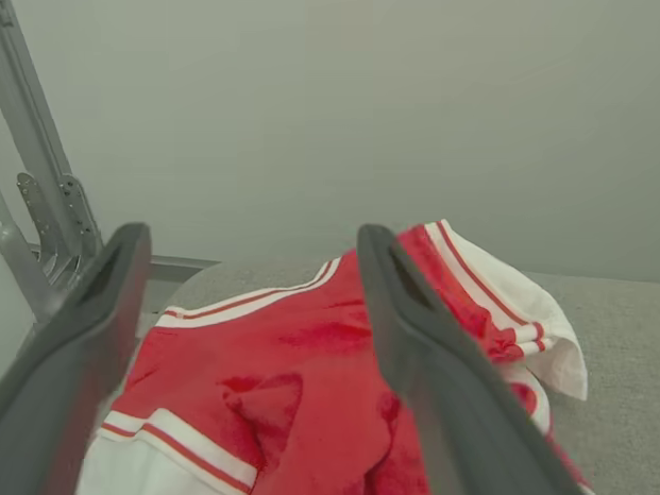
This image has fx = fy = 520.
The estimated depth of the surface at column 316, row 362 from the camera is 26 centimeters.
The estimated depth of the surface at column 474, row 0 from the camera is 55 centimeters.
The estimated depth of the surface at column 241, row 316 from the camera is 36 centimeters.
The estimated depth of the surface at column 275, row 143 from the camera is 68 centimeters.
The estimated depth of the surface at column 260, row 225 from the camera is 77 centimeters.
